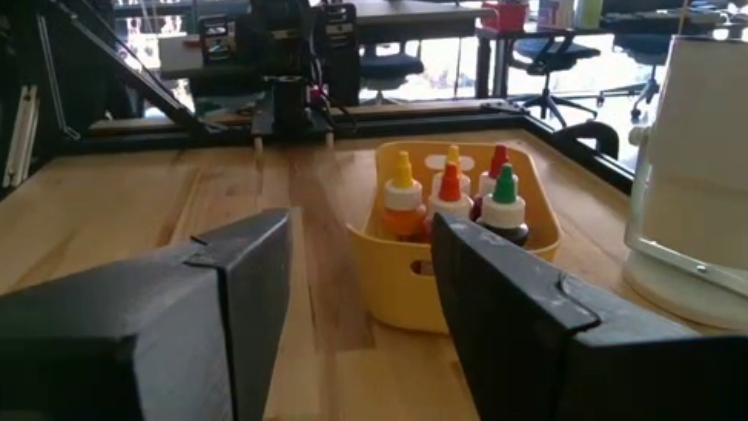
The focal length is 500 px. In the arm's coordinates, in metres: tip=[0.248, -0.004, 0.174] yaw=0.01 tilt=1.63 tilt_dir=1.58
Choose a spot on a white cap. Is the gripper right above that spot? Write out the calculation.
White cap: at (501, 215)
Spot straight below the gripper: below the image
Offset right in the image ≈ 0.103 m
Offset up in the image ≈ 0.200 m
Image right, in the arm's axes = (cos(yaw), sin(yaw)) = (cos(0.01), sin(0.01)) = (1.000, 0.010)
Image up, in the arm's axes = (-sin(yaw), cos(yaw)) = (-0.010, 1.000)
Move = offset right × image right + offset up × image up = 0.103 × (1.000, 0.010) + 0.200 × (-0.010, 1.000) = (0.101, 0.201) m
Goal = tip + move = (0.248, -0.004) + (0.101, 0.201) = (0.349, 0.197) m
Distance to move = √(0.101² + 0.201²) = 0.225 m
Lined up (within 0.02 m)? 0.225 ≥ 0.02, so no
